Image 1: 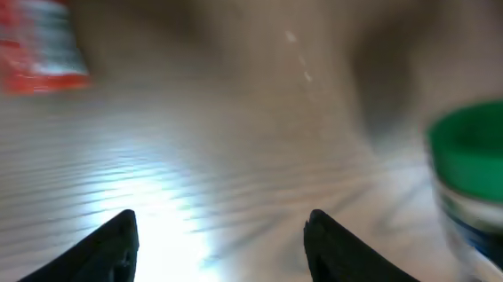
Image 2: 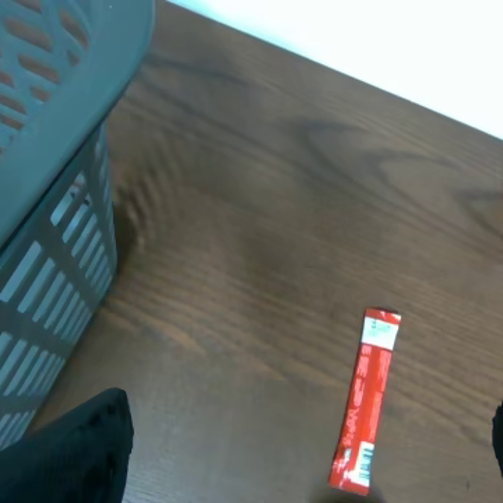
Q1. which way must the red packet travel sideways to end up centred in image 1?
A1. right

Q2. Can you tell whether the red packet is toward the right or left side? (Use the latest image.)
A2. right

